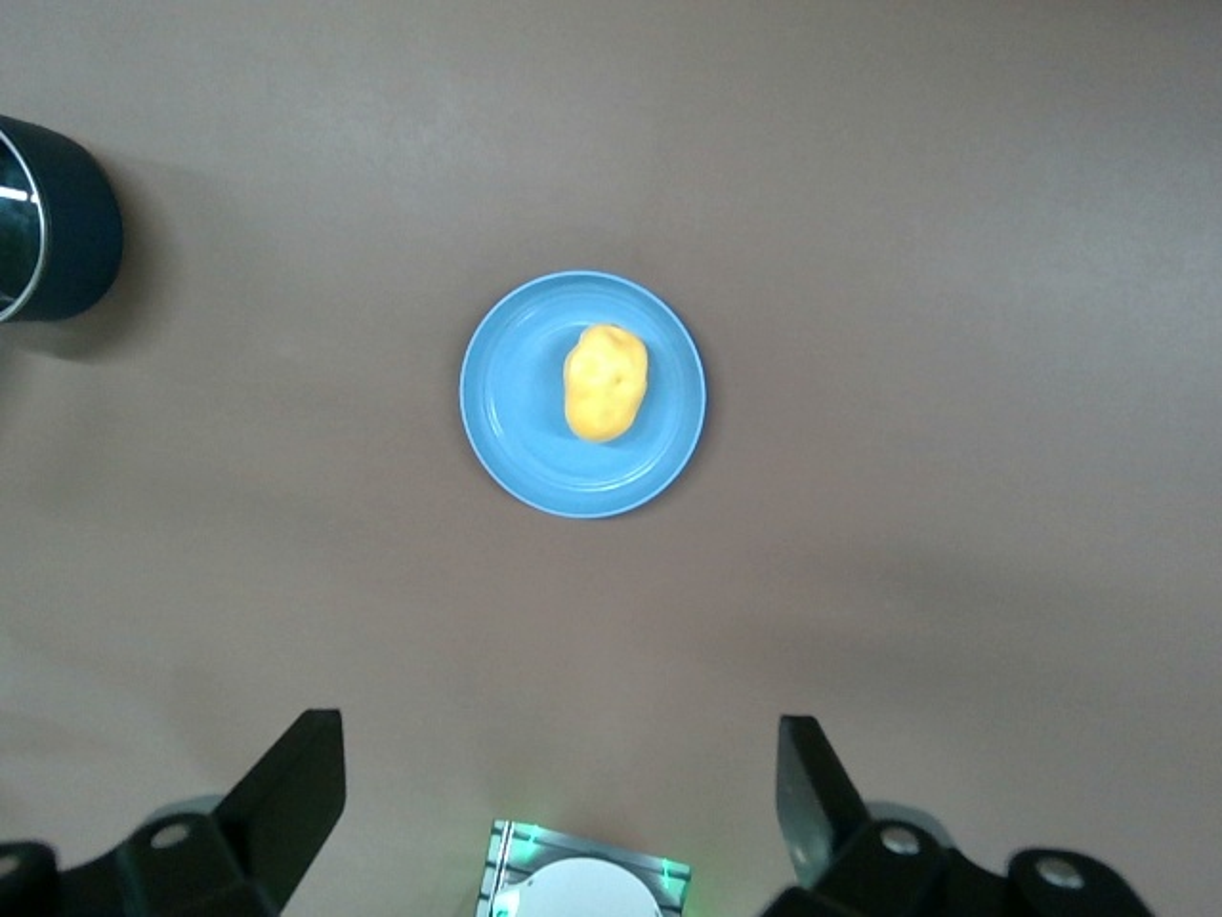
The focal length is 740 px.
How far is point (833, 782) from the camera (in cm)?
12.0
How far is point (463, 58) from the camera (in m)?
0.569
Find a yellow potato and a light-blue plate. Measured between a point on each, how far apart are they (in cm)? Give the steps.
Yellow potato: at (608, 362), depth ≈ 55.5 cm
Light-blue plate: at (510, 390), depth ≈ 61.6 cm
Offset across the image ≈ 8.3 cm
Depth offset = 61.6 - 55.5 = 6.1 cm
Distance = sqrt(offset across the image^2 + depth offset^2) = sqrt(8.3^2 + 6.1^2) = 10.3 cm
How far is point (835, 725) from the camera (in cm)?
66.1
